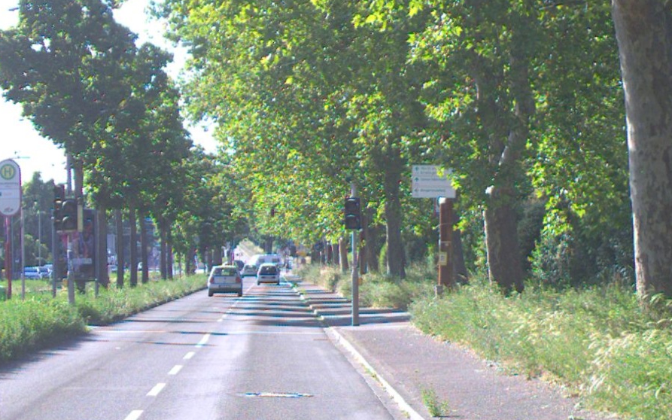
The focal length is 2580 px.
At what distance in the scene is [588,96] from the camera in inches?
2047

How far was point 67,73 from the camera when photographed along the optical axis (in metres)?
73.7

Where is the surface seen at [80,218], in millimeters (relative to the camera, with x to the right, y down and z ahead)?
(-6032, 204, 60924)

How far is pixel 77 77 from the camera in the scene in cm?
7376

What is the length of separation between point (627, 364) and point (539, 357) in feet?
26.3

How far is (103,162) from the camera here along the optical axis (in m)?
75.5

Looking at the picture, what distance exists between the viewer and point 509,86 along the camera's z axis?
42442mm

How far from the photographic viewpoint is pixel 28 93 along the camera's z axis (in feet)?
245

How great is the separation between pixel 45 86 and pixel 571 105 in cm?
2528

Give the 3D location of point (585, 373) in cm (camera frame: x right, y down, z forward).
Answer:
(275, 179, 2848)

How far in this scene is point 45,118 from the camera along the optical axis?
72714 millimetres

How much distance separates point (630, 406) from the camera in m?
23.2

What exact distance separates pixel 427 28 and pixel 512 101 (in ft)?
6.53

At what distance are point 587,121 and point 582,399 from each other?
2441cm

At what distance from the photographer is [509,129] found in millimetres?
42665

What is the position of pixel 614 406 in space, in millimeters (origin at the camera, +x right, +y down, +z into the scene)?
(2636, 1851, 24408)
